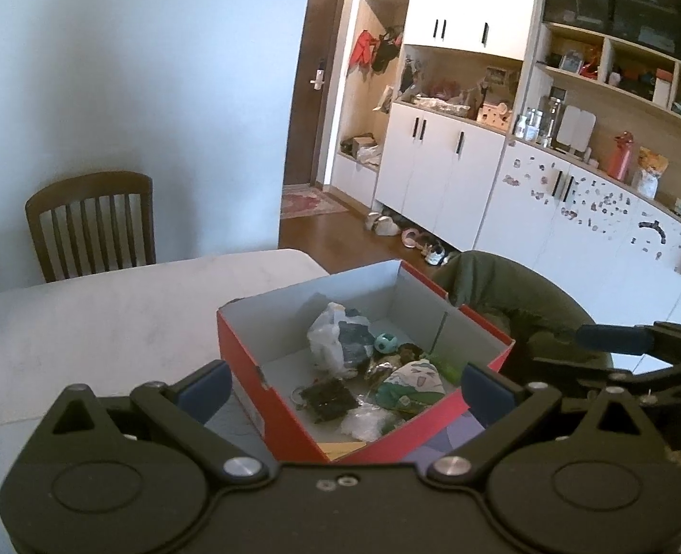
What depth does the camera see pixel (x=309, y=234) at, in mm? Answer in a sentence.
From where the picture was taken, pixel (x=309, y=234) is about 2525 millimetres away.
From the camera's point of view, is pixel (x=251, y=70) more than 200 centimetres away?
no
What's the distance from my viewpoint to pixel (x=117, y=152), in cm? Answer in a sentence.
The camera is separated from pixel (x=117, y=152) by 94.3 centimetres.
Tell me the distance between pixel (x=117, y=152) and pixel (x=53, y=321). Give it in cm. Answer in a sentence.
Measured in 3D, the distance from pixel (x=117, y=152) to pixel (x=53, y=321) is 76.2 centimetres.
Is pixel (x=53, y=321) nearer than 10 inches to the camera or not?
no
